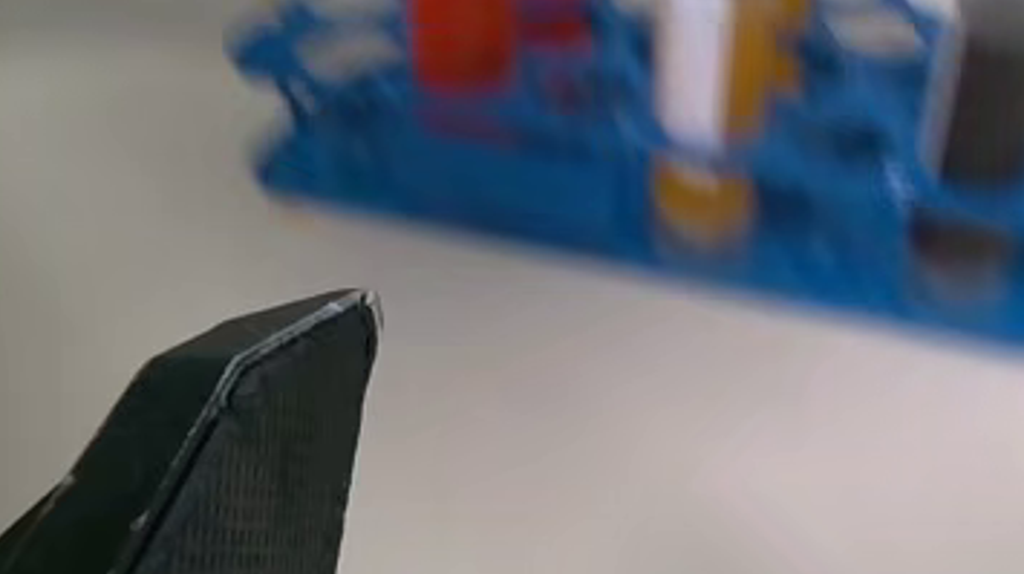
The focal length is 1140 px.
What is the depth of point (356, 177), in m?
0.34
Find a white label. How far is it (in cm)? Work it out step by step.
Pixel: (699, 7)
Endpoints: (658, 57), (730, 61)
Size in pixels = sqrt((730 - 658)**2 + (61 - 57)**2) = 72 px
Actual size ~ 1.7 cm
Depth = focal length * actual size / size in pixels = 1140 * 1.7 / 72 = 26.9 cm
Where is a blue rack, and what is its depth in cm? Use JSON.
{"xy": [814, 252], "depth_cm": 30.5}
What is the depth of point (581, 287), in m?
0.32
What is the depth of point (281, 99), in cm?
38.4
